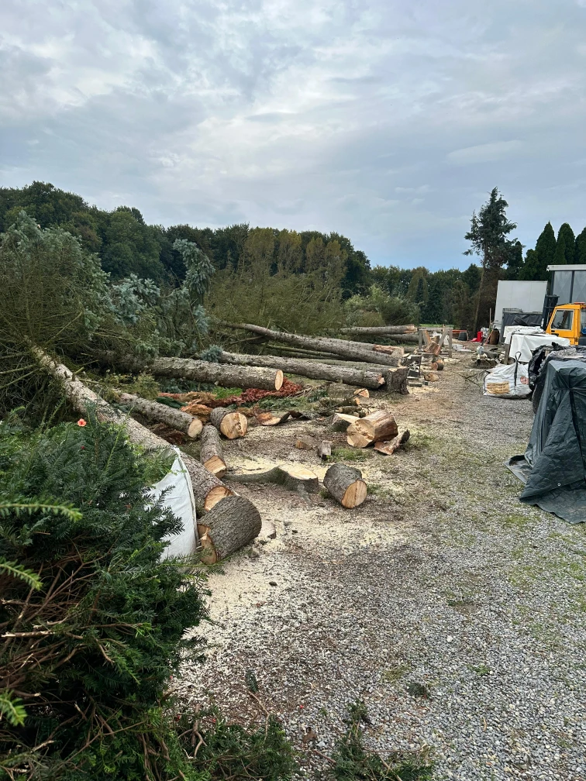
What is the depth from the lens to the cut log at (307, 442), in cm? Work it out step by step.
Opposite edges: (295, 442), (318, 443)
Actual size across the view: about 35.6 cm
Size in pixels = sqrt((318 - 295)^2 + (443 - 442)^2) = 23 px
Focal length: about 490 px
Distance from the camera = focal length * actual size / size in pixels = 490 * 35.6 / 23 = 758.4 cm
